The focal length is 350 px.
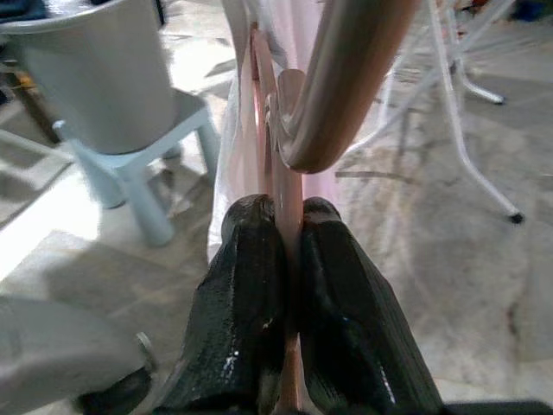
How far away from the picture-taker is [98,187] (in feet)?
3.24

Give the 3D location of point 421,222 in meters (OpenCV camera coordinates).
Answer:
(0.387, 0.052, 0.935)

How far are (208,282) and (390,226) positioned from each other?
36.56 inches

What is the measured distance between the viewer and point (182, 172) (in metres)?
1.11

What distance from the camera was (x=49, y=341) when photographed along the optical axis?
33.9 cm

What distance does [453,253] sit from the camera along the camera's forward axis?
2.874 feet

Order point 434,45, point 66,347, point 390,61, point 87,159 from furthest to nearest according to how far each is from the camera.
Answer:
point 87,159 → point 434,45 → point 66,347 → point 390,61

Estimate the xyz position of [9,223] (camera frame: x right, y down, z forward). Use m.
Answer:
(-0.803, 0.061, 1.043)

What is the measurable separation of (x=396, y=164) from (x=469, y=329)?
0.50m

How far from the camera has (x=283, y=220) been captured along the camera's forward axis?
75 mm

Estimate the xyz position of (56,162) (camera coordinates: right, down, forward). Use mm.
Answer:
(-748, -140, 1181)

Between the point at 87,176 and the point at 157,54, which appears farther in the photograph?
the point at 87,176

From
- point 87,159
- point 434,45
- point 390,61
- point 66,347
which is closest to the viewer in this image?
point 390,61

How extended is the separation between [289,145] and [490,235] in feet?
3.29

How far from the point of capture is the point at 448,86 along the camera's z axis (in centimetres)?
79.4

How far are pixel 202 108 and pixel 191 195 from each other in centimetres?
27.9

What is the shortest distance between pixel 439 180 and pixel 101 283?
973 mm

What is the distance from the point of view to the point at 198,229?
97.4 cm

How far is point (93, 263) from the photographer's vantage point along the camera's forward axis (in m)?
0.94

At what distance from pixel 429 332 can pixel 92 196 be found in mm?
1003

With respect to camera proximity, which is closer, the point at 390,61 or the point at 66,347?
the point at 390,61

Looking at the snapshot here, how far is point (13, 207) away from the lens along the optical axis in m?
1.08

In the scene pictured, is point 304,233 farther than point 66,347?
No
